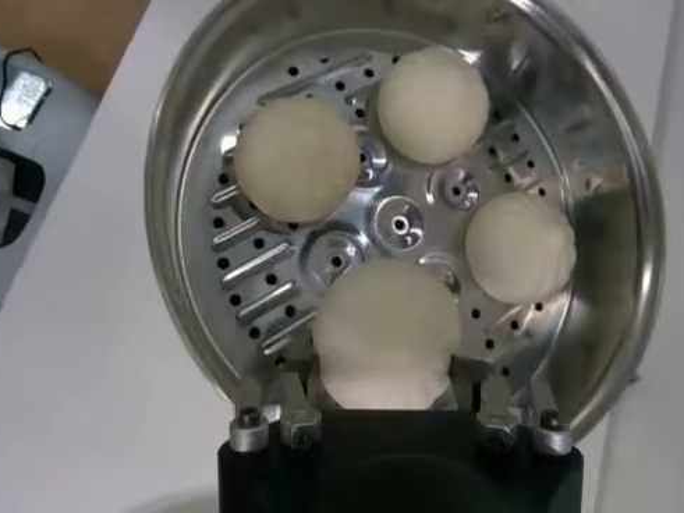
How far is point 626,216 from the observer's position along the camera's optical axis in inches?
11.08

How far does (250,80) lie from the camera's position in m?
0.292

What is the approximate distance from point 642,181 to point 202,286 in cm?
27.4

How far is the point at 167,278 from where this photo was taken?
0.223 metres

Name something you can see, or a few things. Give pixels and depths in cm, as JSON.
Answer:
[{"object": "shiny perforated basket", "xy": [192, 119], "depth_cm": 25.8}]

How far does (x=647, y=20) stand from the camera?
1.998ft

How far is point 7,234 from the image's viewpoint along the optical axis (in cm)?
82.6

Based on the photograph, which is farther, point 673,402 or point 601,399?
point 673,402

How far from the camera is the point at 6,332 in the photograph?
14.97 inches

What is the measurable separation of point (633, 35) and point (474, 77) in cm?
45.9

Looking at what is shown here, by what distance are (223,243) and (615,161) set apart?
0.255m

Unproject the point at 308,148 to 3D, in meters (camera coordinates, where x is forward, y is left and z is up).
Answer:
(0.265, 0.019, 0.062)

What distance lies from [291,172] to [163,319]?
219 mm

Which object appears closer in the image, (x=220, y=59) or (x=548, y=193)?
(x=220, y=59)

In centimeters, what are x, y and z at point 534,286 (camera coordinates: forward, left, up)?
(28.9, -12.4, -1.9)

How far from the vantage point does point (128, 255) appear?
410 millimetres

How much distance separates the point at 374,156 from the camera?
12.20 inches

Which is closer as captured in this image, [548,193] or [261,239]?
[261,239]
